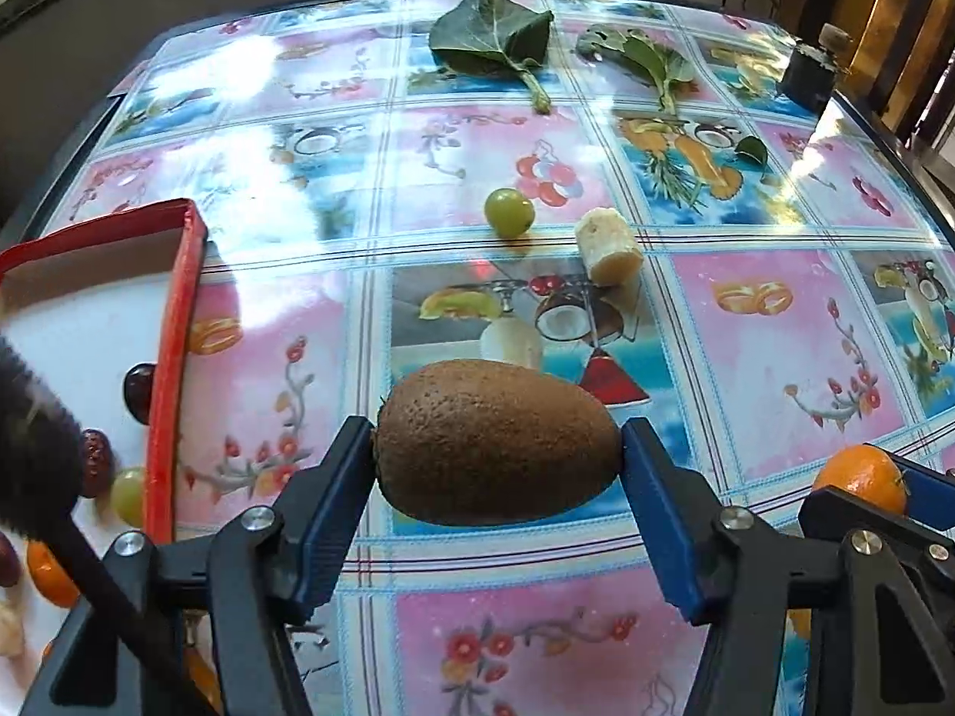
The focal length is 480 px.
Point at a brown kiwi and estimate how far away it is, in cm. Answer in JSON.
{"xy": [474, 442], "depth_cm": 9.6}
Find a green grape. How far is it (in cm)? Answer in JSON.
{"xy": [509, 213], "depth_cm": 23.0}
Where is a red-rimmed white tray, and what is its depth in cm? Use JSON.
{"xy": [90, 300], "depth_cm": 20.3}
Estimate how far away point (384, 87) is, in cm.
33.4
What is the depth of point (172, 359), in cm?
16.7
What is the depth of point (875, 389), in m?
0.196
